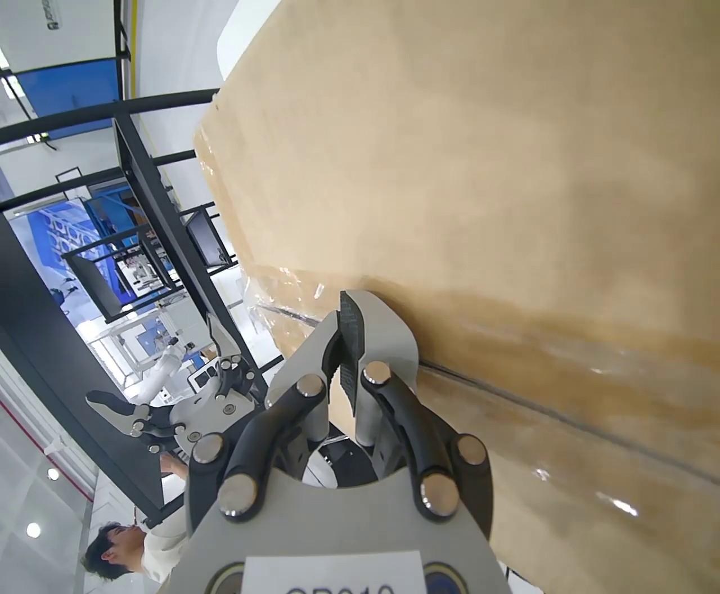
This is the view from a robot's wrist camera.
Question: I'd like to know the distance between the spot at pixel column 376, row 409 and the spot at pixel column 315, row 171. [inches] Leave out the unit.
Answer: 3.7

Question: Can you tell if the spot at pixel column 315, row 171 is closer to the camera than the spot at pixel column 242, row 41?
Answer: Yep

Question: Say how far the spot at pixel column 206, row 484 is from the spot at pixel column 247, row 58. [inches] Leave out the unit.
Answer: 5.9

Question: What's the length of the vector from the spot at pixel column 243, row 392 to the spot at pixel column 255, row 233, in inches? Leave out the unit.
Answer: 7.3

Question: Checking: how far is the spot at pixel column 376, row 409 from my camera right now, in inches? Leave out the unit.
Answer: 3.3

Question: camera to the spot at pixel column 243, row 392 distance pls
[inches] Leave out the unit.
Answer: 11.3

Question: Need depth of the spot at pixel column 247, row 58 from the camera. [inches] Leave out the unit.
Answer: 4.1

Question: Camera distance of the spot at pixel column 255, row 233, in inches? Leave out the unit.
Answer: 7.0

